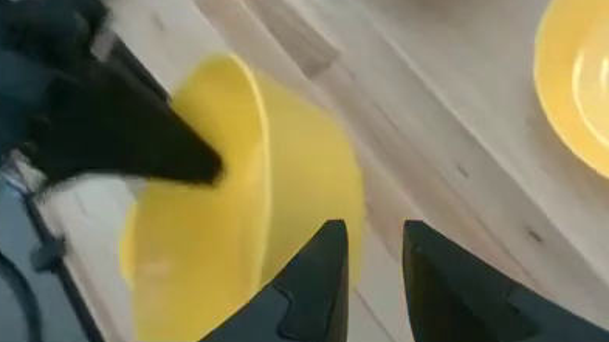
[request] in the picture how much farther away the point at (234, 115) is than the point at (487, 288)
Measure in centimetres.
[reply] about 15 centimetres
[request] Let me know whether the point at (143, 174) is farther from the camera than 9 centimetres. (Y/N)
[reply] Y
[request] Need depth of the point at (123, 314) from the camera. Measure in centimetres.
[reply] about 56 centimetres
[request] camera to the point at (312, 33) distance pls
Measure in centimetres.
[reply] about 49 centimetres
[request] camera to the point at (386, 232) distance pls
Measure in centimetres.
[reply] about 45 centimetres
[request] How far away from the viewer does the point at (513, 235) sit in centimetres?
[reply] about 40 centimetres
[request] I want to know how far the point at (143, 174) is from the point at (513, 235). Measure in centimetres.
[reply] about 31 centimetres
